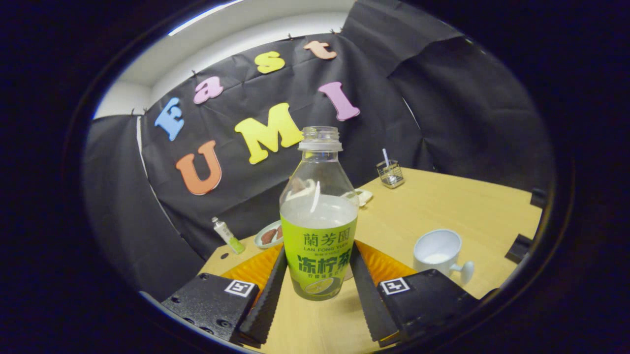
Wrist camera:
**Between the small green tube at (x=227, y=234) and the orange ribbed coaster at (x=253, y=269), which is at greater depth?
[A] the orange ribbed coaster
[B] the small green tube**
B

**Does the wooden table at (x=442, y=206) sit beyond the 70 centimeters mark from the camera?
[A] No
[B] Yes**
A

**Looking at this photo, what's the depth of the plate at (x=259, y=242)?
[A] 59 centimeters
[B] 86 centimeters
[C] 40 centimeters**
A

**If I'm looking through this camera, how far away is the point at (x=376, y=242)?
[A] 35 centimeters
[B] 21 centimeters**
A

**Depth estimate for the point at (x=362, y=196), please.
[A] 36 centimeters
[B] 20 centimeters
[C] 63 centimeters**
C

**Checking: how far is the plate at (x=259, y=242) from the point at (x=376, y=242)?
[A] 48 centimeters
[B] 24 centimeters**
A

